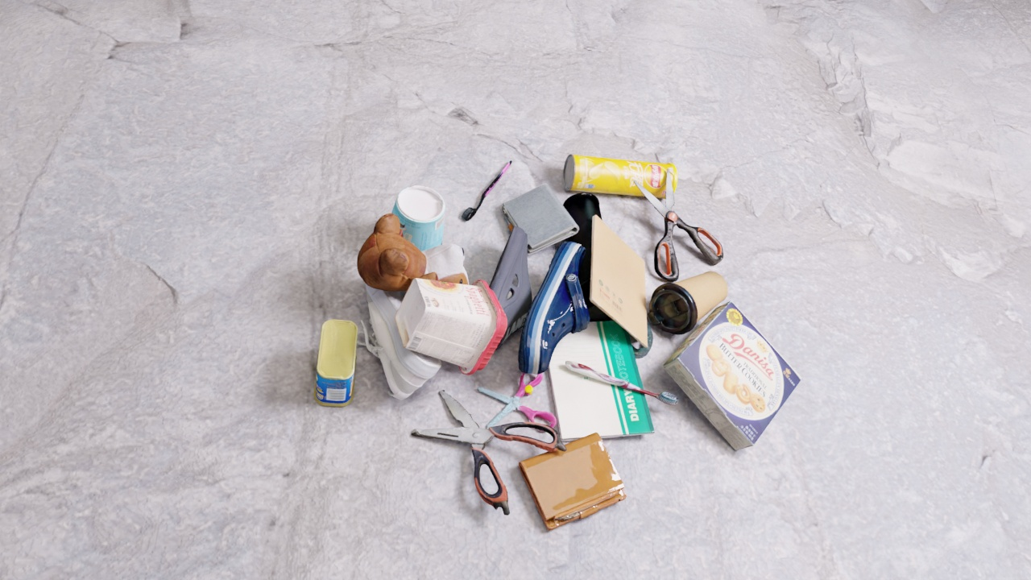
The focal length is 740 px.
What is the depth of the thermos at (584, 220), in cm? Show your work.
Edge pixels: (580, 193), (596, 321)
True span across the view ≈ 22.7 cm
Apparent span = sqrt((596 - 580)^2 + (321 - 193)^2) = 129 px
Depth = focal length * true span / apparent span = 740 * 22.7 / 129 = 130.2 cm
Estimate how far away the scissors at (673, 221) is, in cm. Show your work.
Edge pixels: (639, 180), (665, 280)
True span across the view ≈ 19.3 cm
Apparent span = sqrt((665 - 639)^2 + (280 - 180)^2) = 103 px
Depth = focal length * true span / apparent span = 740 * 19.3 / 103 = 138.7 cm
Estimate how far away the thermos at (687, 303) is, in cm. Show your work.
Edge pixels: (648, 315), (727, 293)
True span across the view ≈ 14.3 cm
Apparent span = sqrt((727 - 648)^2 + (315 - 293)^2) = 82 px
Depth = focal length * true span / apparent span = 740 * 14.3 / 82 = 129.0 cm
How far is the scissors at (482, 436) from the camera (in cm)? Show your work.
Edge pixels: (412, 431), (509, 513)
True span across the view ≈ 18.4 cm
Apparent span = sqrt((509 - 412)^2 + (513 - 431)^2) = 127 px
Depth = focal length * true span / apparent span = 740 * 18.4 / 127 = 107.2 cm
